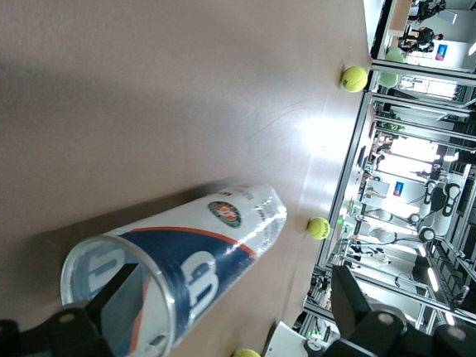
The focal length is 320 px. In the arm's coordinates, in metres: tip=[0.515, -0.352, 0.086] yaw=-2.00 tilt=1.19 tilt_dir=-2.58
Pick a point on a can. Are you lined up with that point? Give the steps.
Can: pixel (194, 248)
Spot straight below the gripper: (172, 256)
Offset right in the image ≈ 0.016 m
Offset up in the image ≈ -0.010 m, ignoring height (the point only appears above the landing spot because of the viewpoint)
Image right, in the arm's axes = (cos(yaw), sin(yaw)) = (cos(-2.00), sin(-2.00)) = (-0.416, -0.909)
Image up, in the arm's axes = (-sin(yaw), cos(yaw)) = (0.909, -0.416)
Move = offset right × image right + offset up × image up = 0.016 × (-0.416, -0.909) + (-0.010) × (0.909, -0.416) = (-0.016, -0.010) m
Goal = tip + move = (0.515, -0.352) + (-0.016, -0.010) = (0.499, -0.362) m
Length of the move = √((-0.016)² + (-0.010)²) = 0.019 m
Lined up (within 0.02 m)? 0.019 < 0.02, so yes
